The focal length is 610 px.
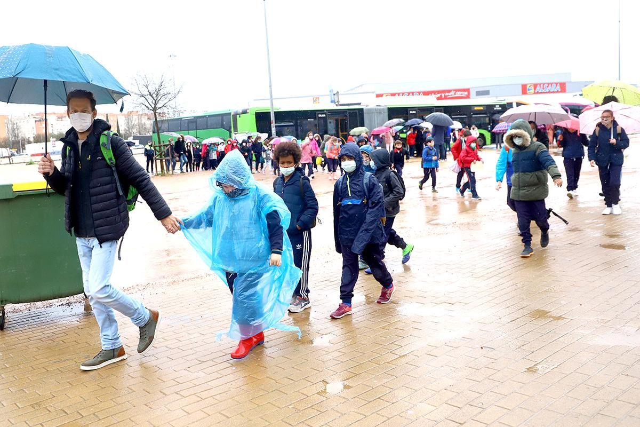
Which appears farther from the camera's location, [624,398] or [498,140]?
[498,140]

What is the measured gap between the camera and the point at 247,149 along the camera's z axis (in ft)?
92.8

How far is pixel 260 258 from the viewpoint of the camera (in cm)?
478

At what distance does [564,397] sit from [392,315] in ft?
6.90

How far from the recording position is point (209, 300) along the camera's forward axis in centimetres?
657

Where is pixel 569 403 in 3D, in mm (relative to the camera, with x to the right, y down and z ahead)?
(1473, 1121, 3615)

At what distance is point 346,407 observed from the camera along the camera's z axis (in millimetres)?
3766

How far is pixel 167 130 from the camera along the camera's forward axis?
41.6 meters

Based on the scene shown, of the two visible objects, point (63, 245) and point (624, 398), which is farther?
point (63, 245)

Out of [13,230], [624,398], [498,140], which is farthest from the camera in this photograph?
[498,140]

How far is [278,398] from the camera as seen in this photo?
3.97 meters

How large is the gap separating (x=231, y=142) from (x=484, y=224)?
56.8 ft

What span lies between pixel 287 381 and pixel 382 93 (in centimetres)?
7415

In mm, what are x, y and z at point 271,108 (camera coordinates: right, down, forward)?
(-2525, -5421, 31719)

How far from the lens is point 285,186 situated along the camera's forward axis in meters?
5.78

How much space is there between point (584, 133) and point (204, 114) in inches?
1196

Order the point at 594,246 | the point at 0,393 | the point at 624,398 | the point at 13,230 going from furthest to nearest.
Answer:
the point at 594,246 → the point at 13,230 → the point at 0,393 → the point at 624,398

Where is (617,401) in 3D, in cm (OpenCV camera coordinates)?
(175, 111, 362)

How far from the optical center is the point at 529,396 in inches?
147

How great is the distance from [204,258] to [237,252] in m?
0.42

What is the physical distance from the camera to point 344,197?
18.8 ft

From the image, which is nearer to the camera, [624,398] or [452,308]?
[624,398]

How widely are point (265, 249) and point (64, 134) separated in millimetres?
1818
